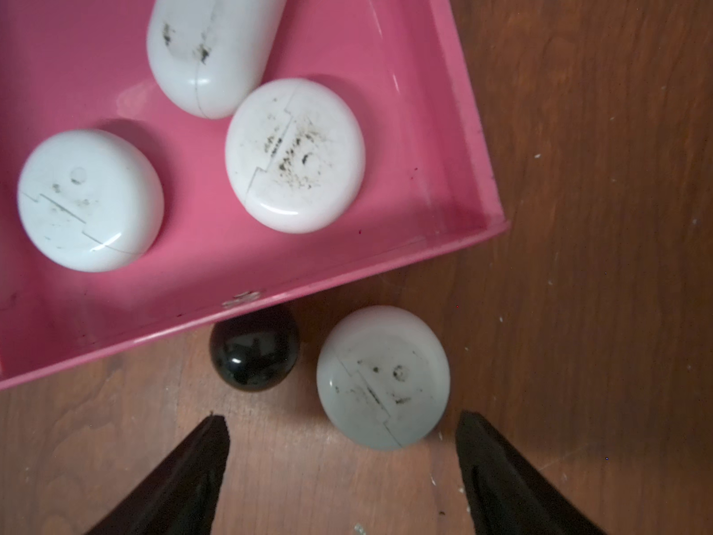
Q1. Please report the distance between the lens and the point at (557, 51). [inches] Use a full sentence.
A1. The z-distance from the camera to the point at (557, 51) is 5.0 inches.

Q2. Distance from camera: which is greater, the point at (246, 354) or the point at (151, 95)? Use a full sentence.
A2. From the camera's viewpoint, the farther of the point at (246, 354) and the point at (151, 95) is the point at (151, 95).

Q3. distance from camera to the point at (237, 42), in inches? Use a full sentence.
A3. Relative to the camera, the point at (237, 42) sits at a depth of 3.9 inches.

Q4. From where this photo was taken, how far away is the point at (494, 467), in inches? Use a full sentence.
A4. The range from the camera to the point at (494, 467) is 3.3 inches.

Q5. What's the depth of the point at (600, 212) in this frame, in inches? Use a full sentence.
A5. In camera coordinates, the point at (600, 212) has a depth of 5.0 inches.

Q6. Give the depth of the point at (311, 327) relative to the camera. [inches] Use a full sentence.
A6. From the lens, the point at (311, 327) is about 5.1 inches away.

